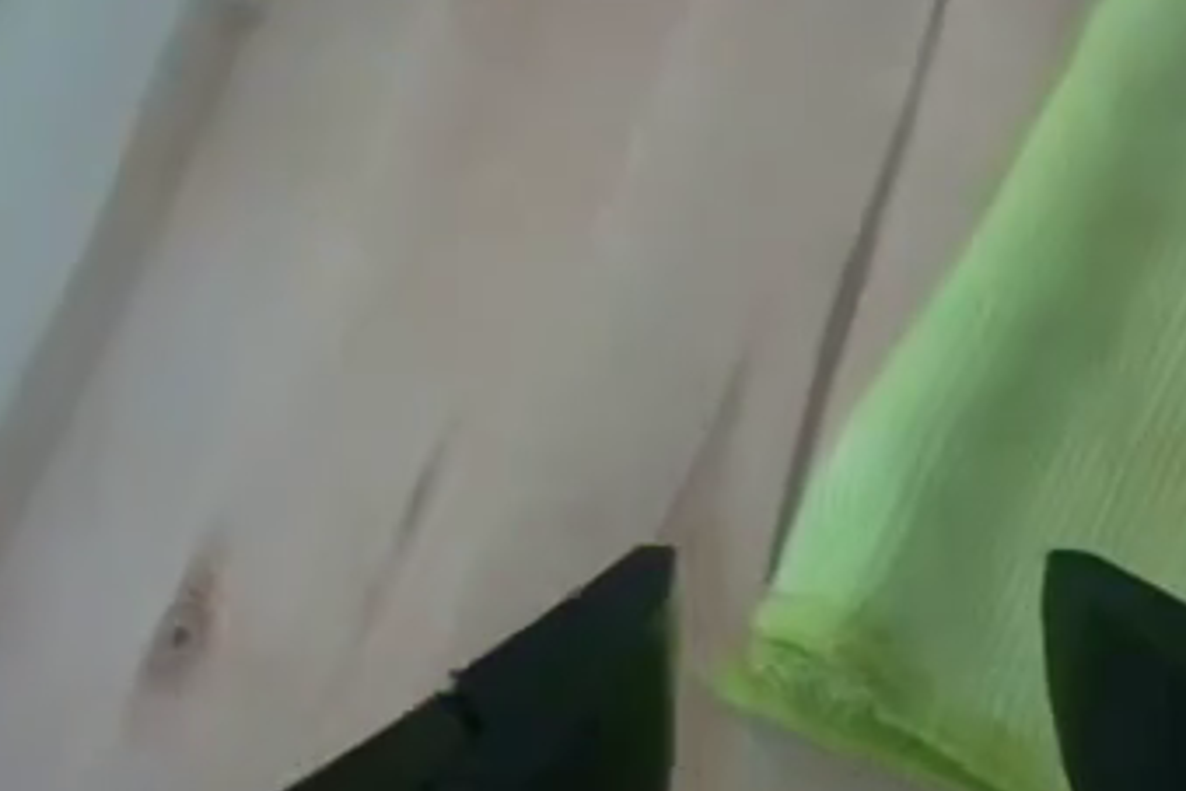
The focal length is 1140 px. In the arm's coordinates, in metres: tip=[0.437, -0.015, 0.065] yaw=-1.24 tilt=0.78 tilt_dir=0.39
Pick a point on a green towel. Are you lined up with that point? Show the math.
Green towel: pixel (1180, 393)
Where the gripper would land if lowered vertically: (859, 666)
Gap right in the image ≈ 0.044 m
Gap up in the image ≈ 0.035 m
Image right, in the arm's axes = (cos(yaw), sin(yaw)) = (cos(-1.24), sin(-1.24)) = (0.325, -0.946)
Image up, in the arm's axes = (-sin(yaw), cos(yaw)) = (0.946, 0.325)
Move = gap right × image right + gap up × image up = 0.044 × (0.325, -0.946) + 0.035 × (0.946, 0.325) = (0.047, -0.030) m
Goal = tip + move = (0.437, -0.015) + (0.047, -0.030) = (0.484, -0.045) m
Length of the move = √(0.047² + (-0.030)²) = 0.056 m
Lined up (within 0.02 m)? 0.056 ≥ 0.02, so no
